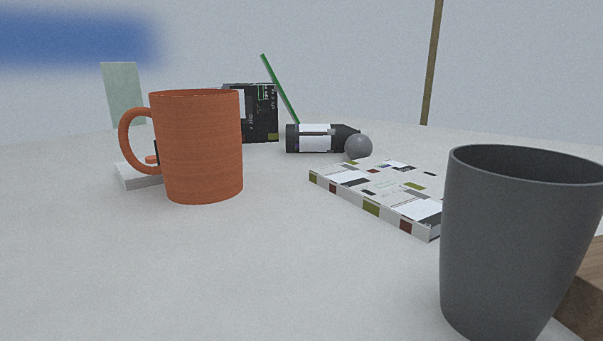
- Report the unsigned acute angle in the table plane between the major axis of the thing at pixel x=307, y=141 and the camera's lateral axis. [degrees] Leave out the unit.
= 0
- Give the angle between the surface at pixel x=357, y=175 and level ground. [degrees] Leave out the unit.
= 0
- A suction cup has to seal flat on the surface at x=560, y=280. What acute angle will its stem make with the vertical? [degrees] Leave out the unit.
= 85
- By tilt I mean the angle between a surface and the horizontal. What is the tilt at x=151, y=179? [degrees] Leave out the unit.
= 89
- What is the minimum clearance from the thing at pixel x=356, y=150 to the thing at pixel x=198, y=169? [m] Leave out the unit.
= 0.16
